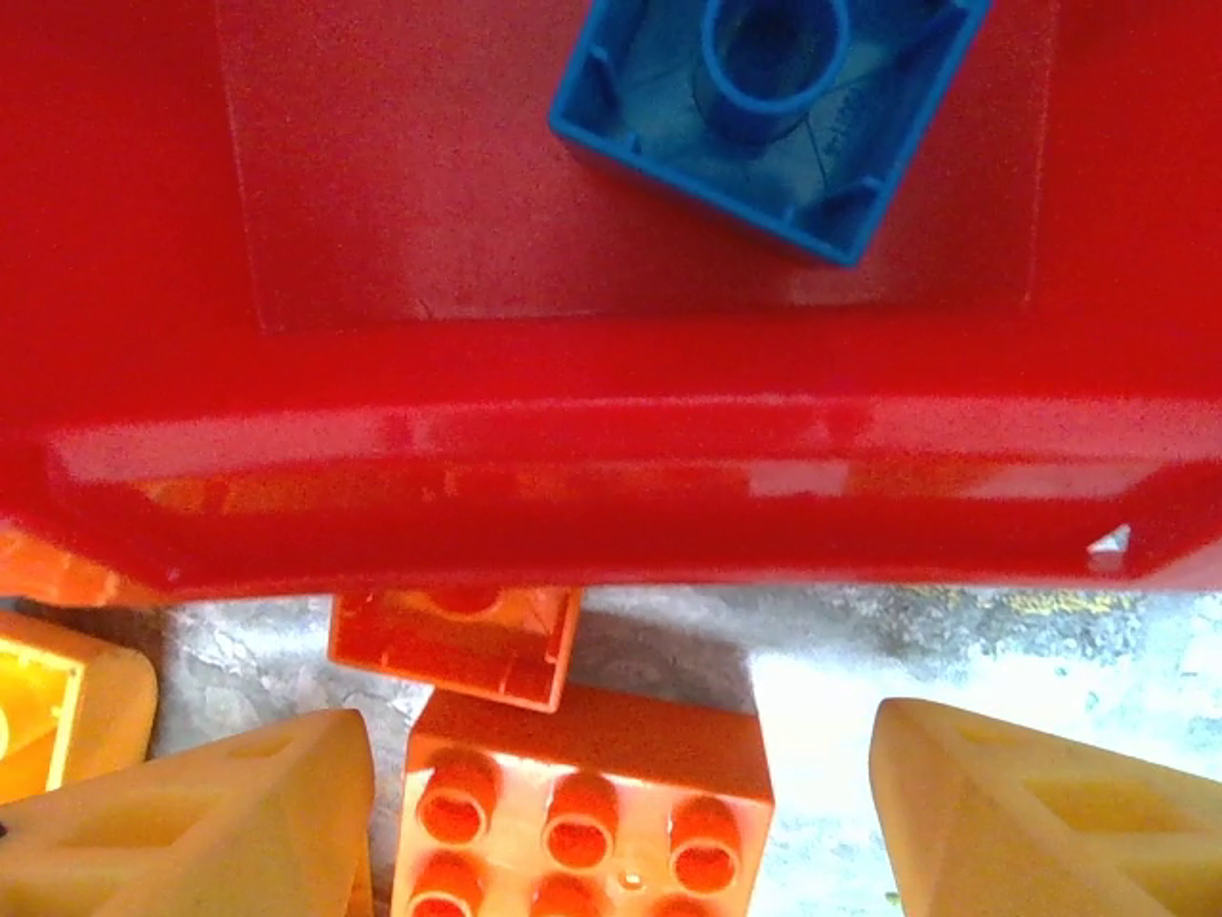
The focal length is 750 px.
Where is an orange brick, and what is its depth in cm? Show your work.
Location: (499, 644)
Edge pixels: (334, 605), (570, 652)
Size in pixels = √((570 − 334)² + (652 − 605)²) = 241 px
Physical size ≈ 3.2 cm
Distance from the camera = focal length × physical size / size in pixels = 750 × 3.2 / 241 = 10.0 cm
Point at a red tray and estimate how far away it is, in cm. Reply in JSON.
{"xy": [270, 396], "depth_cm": 5.8}
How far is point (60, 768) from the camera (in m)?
0.095
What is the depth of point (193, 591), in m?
0.071
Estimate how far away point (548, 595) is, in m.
0.099
